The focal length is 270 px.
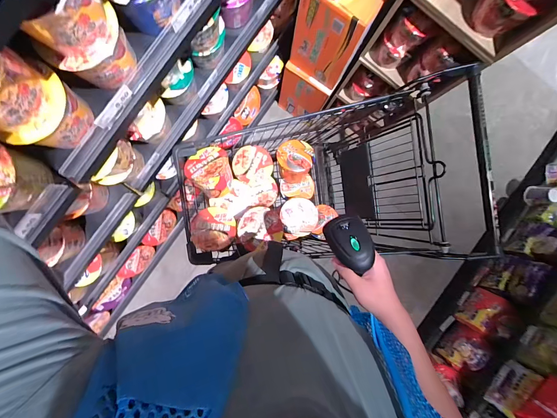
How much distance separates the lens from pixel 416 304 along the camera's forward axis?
1.53 meters

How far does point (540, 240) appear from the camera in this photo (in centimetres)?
125.7

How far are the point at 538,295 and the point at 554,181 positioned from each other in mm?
596

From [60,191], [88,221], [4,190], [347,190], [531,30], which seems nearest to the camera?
[4,190]

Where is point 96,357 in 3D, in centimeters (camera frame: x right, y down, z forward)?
(-12.8, 10.4, 18.7)

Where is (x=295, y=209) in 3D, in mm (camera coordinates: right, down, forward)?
(58, 3, 925)

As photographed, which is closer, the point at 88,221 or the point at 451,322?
the point at 88,221

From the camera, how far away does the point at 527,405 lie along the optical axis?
933 millimetres

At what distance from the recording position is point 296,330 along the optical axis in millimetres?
310

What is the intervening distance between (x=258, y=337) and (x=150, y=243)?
3.871ft

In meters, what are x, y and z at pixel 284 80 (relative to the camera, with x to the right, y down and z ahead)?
(0.031, -0.626, 1.300)

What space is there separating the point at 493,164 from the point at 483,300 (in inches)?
31.53

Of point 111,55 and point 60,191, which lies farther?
point 60,191

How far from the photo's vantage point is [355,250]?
408mm

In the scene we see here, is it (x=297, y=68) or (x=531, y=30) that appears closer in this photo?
(x=531, y=30)

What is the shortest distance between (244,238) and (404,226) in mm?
490

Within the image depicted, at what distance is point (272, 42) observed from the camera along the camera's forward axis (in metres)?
1.10

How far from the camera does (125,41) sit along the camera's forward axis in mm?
476

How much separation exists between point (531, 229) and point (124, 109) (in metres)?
1.76

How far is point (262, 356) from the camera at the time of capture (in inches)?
10.13

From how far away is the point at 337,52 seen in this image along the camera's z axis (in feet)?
3.01

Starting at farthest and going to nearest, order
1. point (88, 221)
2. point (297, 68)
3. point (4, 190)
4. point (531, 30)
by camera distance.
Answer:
point (297, 68) → point (88, 221) → point (531, 30) → point (4, 190)

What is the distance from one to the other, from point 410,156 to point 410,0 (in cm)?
39.8
